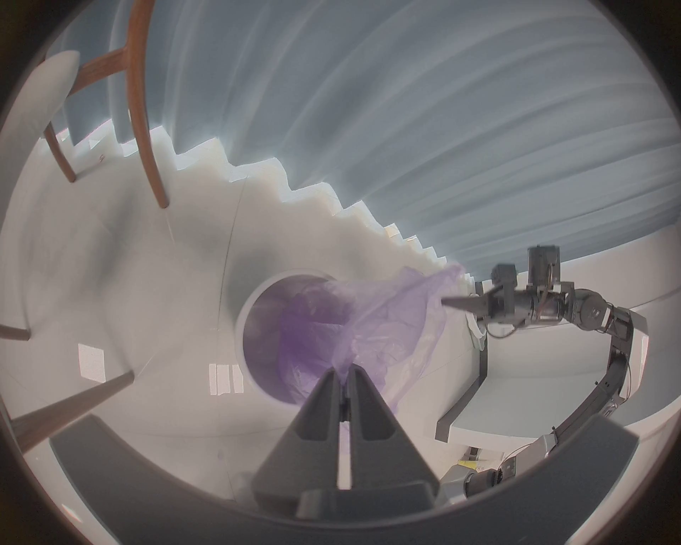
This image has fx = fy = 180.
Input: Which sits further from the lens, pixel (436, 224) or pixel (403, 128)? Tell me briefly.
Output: I'd go with pixel (436, 224).
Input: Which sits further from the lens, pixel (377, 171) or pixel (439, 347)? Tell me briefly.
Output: I'd go with pixel (439, 347).
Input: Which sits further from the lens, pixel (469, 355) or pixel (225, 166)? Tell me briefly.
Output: I'd go with pixel (469, 355).
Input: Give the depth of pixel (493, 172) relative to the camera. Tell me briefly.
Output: The depth is 40.8 centimeters.
